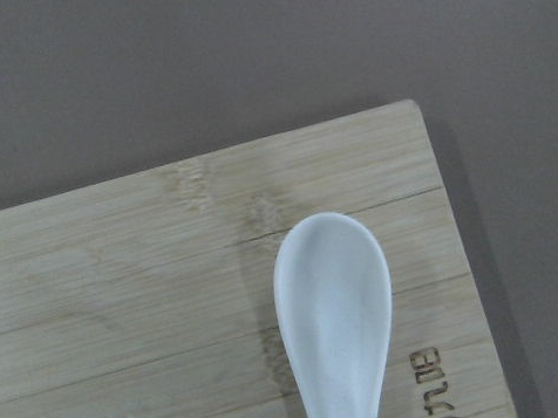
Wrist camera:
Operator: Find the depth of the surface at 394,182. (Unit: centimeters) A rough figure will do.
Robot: 19 centimeters.
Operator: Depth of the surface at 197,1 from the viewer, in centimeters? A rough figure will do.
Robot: 21 centimeters from the camera.
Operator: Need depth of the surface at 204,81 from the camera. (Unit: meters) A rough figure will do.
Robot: Around 0.21 meters.
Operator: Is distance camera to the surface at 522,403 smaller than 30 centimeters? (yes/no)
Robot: yes
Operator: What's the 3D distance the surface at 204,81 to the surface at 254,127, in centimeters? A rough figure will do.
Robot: 3 centimeters
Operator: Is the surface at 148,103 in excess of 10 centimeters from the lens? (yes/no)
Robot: yes
